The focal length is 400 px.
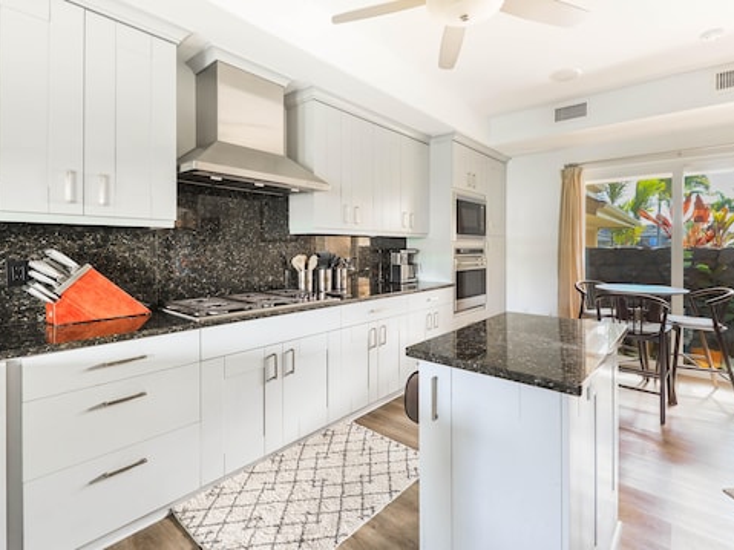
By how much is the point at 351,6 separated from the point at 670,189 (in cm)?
336

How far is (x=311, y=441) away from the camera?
254 centimetres

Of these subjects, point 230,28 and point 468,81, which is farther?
point 468,81

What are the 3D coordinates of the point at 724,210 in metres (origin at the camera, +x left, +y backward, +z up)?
(-3.28, -3.38, 0.59)

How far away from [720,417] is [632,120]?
241 cm

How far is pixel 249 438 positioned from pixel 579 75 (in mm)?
3514

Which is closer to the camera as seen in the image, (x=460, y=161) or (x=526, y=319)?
(x=526, y=319)

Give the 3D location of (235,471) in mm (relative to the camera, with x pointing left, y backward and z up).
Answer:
(673, -2155, -1024)

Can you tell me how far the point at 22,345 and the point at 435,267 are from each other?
3035 mm

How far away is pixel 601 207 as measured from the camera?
13.3ft

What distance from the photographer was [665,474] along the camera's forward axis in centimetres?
203

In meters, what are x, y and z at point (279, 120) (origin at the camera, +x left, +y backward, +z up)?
(0.56, -2.69, 1.02)

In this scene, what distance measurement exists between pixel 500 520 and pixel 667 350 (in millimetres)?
2507

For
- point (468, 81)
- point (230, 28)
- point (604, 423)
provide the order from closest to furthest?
point (604, 423)
point (230, 28)
point (468, 81)

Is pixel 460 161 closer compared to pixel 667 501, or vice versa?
pixel 667 501

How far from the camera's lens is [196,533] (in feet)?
5.83

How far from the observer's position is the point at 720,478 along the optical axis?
76.7 inches

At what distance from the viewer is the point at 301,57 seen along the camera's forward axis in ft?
7.81

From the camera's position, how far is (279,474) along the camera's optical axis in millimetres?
2203

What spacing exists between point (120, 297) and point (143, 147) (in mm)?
742

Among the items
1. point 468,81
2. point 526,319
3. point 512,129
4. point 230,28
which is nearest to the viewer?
point 526,319

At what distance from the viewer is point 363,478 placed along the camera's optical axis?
83.9 inches

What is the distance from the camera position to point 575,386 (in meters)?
0.96
